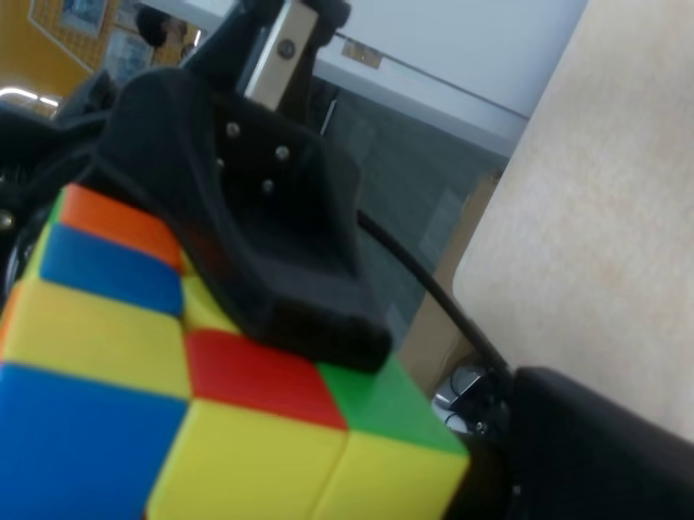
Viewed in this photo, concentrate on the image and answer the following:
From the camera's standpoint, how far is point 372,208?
267.5 centimetres

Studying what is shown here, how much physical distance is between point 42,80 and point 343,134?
2.262m

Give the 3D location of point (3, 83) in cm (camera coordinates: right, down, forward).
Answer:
(-224.0, -121.8, 429.8)

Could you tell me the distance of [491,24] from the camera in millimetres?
662

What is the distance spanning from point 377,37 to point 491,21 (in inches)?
4.52

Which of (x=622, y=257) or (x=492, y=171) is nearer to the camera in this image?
(x=622, y=257)

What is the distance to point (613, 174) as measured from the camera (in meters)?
0.542

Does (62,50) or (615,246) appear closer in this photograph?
(615,246)

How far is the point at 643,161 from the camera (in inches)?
20.31

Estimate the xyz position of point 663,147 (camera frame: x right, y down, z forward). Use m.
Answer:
(0.231, -0.094, 0.502)

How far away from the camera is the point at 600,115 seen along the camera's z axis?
57.9 centimetres

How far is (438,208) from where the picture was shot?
7.112ft

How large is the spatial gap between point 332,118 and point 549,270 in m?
3.095

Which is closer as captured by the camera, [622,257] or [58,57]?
[622,257]

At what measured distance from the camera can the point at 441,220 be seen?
2.128 metres

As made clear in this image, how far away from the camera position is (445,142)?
2.261 meters

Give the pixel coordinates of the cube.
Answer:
(163, 390)

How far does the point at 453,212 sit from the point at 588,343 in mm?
1578
